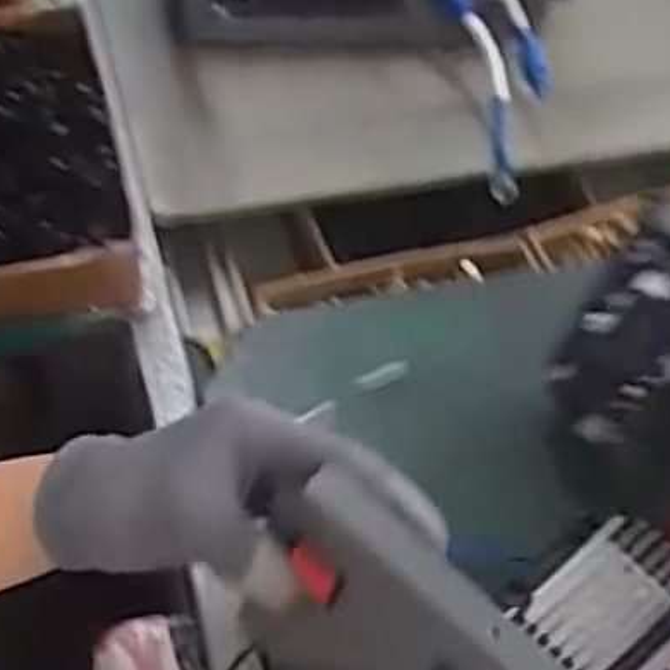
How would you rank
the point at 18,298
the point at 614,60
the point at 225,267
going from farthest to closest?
the point at 614,60, the point at 225,267, the point at 18,298

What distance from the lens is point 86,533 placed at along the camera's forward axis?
0.452 meters

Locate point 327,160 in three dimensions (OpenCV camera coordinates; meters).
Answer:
(-0.006, -0.098, 0.724)

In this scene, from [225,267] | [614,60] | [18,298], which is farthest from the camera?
[614,60]

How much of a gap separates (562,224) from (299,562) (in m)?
0.374

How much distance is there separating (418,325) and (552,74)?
0.672 ft

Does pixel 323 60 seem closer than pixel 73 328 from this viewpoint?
No

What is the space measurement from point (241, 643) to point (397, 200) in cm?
29.2

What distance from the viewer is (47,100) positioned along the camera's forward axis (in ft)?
2.143

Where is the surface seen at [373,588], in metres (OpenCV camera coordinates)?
(0.017, 0.108, 0.513)

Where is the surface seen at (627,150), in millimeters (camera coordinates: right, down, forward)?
(167, -103, 755)

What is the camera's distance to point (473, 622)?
0.393 m

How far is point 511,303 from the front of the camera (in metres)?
0.628

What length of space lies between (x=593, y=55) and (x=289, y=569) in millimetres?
450

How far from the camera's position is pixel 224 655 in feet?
1.735

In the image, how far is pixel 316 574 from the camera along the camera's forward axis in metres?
0.429

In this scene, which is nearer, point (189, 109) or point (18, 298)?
point (18, 298)

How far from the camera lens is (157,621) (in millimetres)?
557

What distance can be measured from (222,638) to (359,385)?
149mm

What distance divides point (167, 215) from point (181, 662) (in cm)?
25.6

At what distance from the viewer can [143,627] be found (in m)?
0.556

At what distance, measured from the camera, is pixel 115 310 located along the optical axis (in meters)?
0.620

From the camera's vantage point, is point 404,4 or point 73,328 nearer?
point 73,328
